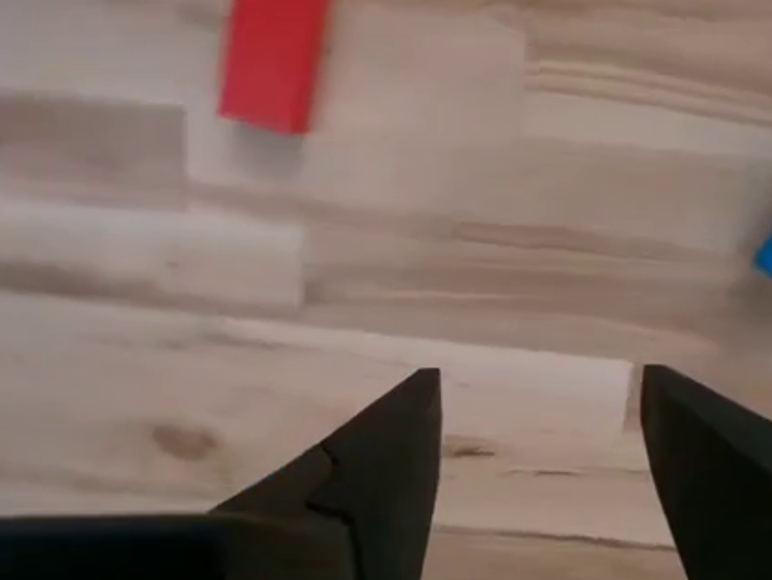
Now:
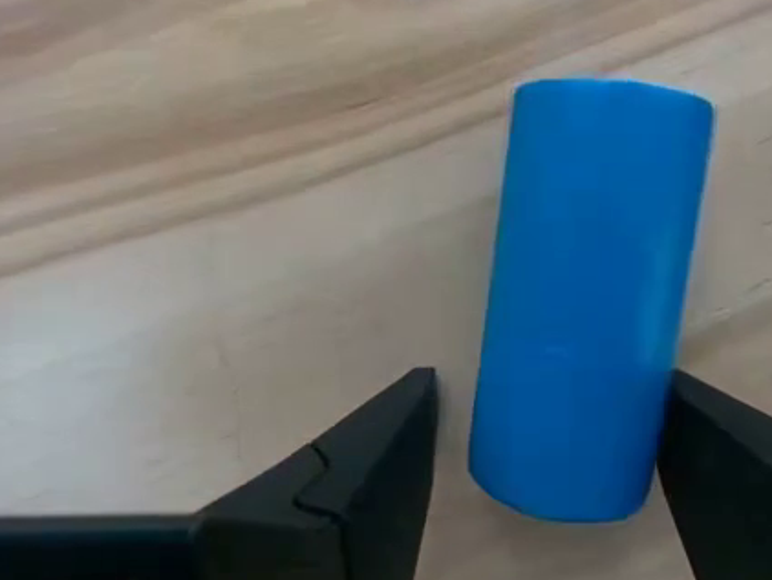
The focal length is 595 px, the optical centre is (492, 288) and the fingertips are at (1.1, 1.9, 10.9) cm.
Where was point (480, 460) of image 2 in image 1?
[765, 252]
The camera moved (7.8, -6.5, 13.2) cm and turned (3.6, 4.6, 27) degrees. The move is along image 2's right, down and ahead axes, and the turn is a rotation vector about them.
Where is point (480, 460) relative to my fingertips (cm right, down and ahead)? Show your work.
Same point in image 1: (765, 252)
Lens distortion: small
Corrected for the turn = (765, 252) rotated by (-3.6, -4.6, -27) degrees = (674, 184)
Shift in y = 184 - 460 = -276 px
Pixels from centre = 184 - 288 = -104 px
Depth = (focal length * move down - pixels from centre * move ahead) / shift = (595 * (-6.5) - (-104) * 13.2) / (-276) = (-3867.5 - (-1372.8)) / (-276) = -2494.7 / (-276) = 9.0 cm
Right of the camera = (x - centre x) * depth / focal length = (480 - 492) * 9.0 / 595 = -0.2 cm
Down from the camera = (y - centre y) * depth / focal length = (460 - 288) * 9.0 / 595 = 2.6 cm
Offset = (right, down, depth) - fingertips = (-0.2, 2.6, 9.0) - (1.1, 1.9, 10.9) = (-1.3, 0.7, -1.9) cm
If I closed now, would that point be between the fingertips? yes
